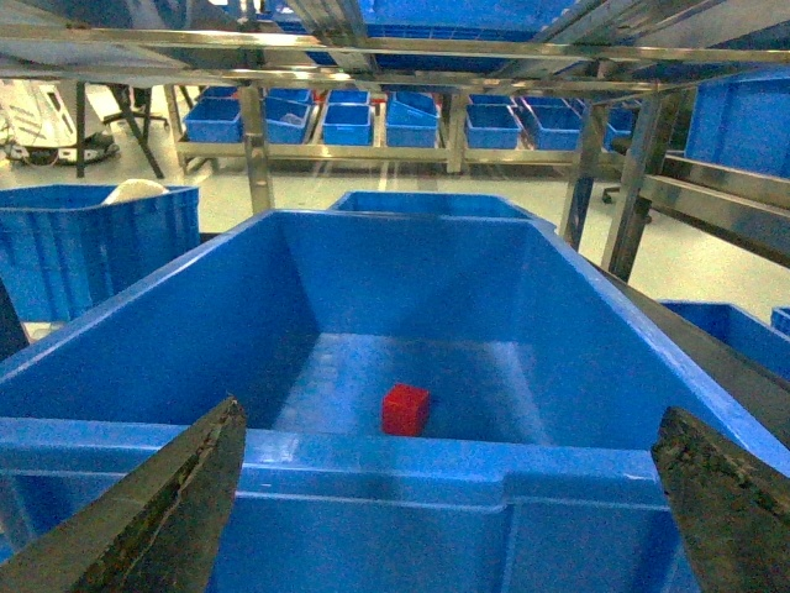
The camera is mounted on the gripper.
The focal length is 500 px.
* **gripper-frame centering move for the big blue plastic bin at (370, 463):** left by 2.3 centimeters, down by 7.0 centimeters
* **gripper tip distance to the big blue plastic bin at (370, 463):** 9.0 centimeters
